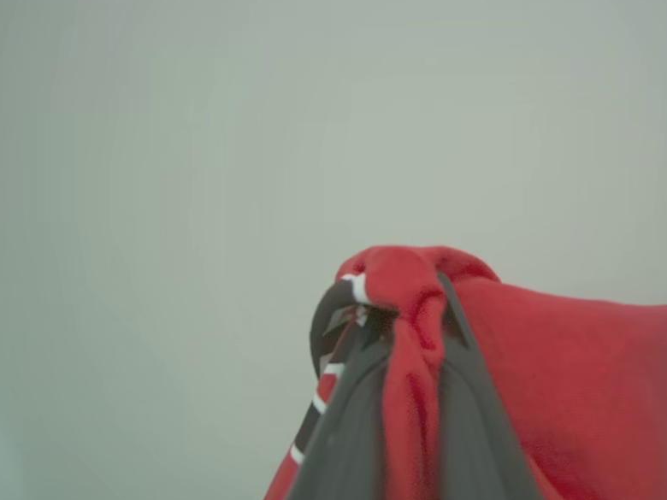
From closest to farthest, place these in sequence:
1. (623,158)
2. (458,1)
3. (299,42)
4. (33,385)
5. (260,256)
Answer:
(623,158)
(458,1)
(299,42)
(260,256)
(33,385)

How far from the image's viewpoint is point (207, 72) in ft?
1.683

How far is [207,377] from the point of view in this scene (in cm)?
56.3

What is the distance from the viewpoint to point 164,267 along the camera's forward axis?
56.4 centimetres

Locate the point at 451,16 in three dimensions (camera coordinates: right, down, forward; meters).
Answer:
(0.120, -0.237, 0.415)

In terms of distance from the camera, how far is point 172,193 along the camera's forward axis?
21.55 inches

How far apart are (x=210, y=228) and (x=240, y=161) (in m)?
0.090

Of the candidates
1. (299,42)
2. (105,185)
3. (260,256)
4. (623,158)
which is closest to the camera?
(623,158)

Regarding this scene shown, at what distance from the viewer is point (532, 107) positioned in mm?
397

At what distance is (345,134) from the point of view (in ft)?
1.530

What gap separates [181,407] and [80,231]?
267mm

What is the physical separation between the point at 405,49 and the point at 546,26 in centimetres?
14.1

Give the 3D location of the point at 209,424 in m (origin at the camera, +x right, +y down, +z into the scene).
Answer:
(-0.162, 0.233, 0.571)

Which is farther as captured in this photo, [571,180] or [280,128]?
[280,128]

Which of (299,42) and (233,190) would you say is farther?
(233,190)

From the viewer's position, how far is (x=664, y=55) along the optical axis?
349mm

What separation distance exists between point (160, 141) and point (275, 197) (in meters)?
0.161

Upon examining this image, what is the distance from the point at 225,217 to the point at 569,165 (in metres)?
0.392

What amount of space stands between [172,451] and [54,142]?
1.436ft

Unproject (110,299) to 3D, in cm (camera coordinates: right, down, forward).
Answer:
(-28.9, 6.7, 59.9)

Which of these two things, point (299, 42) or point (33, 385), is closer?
point (299, 42)

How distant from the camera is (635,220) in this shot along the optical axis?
1.220ft

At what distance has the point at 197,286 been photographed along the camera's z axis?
55.2 cm
